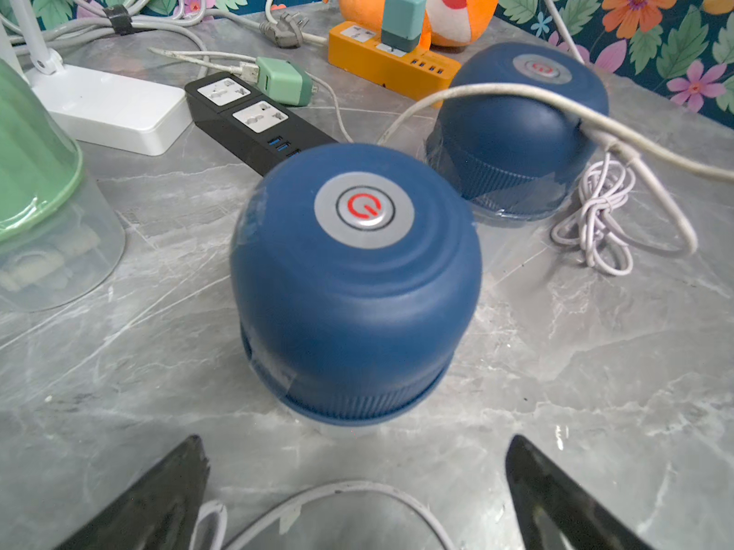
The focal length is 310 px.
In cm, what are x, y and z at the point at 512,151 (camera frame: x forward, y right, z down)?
(15.4, 7.2, -5.7)

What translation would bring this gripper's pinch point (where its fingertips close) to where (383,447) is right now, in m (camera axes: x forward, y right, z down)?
(0.064, 0.010, 0.033)

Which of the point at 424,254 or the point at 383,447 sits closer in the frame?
the point at 424,254

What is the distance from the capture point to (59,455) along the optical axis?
0.465 ft

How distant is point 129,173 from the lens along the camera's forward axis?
9.79 inches

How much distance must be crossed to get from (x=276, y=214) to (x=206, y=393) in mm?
123

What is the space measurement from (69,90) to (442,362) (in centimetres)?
36.9

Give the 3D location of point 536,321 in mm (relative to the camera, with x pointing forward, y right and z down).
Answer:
(212, 116, 30)

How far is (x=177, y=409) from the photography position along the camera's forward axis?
0.158 meters

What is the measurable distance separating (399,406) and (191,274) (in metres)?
0.165

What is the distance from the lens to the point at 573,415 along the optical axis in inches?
7.04

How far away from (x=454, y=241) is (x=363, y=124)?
0.888 feet

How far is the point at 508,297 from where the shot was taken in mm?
220

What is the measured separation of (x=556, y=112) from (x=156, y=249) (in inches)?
9.81

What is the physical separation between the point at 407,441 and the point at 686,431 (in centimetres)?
16.5

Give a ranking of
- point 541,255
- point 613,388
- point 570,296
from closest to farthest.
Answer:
point 613,388, point 570,296, point 541,255

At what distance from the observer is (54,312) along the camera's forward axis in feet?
0.585

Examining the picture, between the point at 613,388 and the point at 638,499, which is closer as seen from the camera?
the point at 638,499

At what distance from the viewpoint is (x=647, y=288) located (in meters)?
0.239

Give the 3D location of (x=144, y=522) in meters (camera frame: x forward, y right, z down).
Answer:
(0.067, -0.049, 0.052)

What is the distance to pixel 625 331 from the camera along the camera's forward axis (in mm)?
215

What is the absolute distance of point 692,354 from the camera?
0.690 feet

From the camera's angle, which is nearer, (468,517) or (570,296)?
(468,517)

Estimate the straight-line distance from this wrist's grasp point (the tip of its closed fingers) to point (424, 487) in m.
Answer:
0.079

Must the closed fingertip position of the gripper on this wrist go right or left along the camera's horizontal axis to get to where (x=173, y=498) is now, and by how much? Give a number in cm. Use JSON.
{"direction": "left", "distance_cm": 4.7}

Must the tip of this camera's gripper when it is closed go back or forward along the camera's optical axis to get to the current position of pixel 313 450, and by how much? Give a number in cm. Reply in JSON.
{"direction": "forward", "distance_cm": 5.9}

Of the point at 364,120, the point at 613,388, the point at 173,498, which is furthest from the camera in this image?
the point at 364,120
